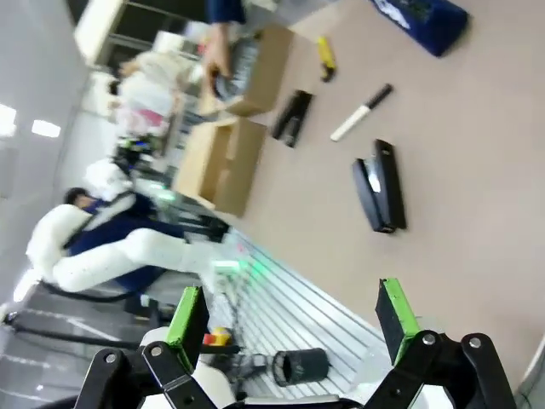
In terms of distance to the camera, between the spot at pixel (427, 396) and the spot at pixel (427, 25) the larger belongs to the spot at pixel (427, 396).
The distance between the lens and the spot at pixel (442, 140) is 33.0 cm.
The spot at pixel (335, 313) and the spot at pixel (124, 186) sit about 86.7 cm from each other.
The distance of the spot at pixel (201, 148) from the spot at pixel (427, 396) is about 88.7 cm.
